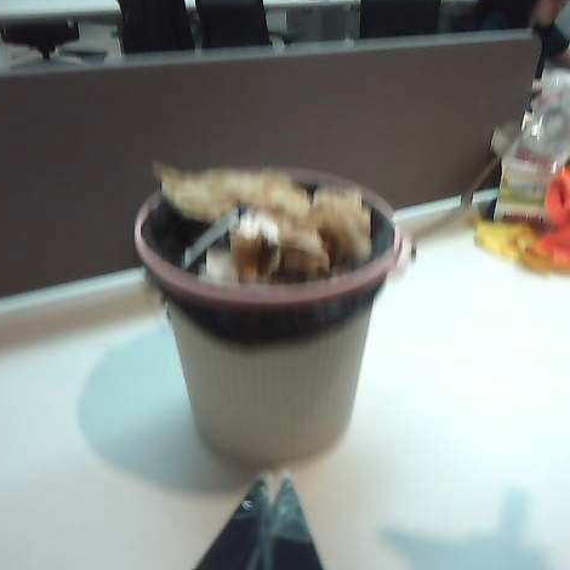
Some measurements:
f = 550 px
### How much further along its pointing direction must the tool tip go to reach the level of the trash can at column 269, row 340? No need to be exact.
12 inches

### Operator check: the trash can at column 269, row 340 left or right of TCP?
left

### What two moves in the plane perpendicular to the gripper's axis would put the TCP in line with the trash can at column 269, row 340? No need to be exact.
2 inches to the left and 7 inches down

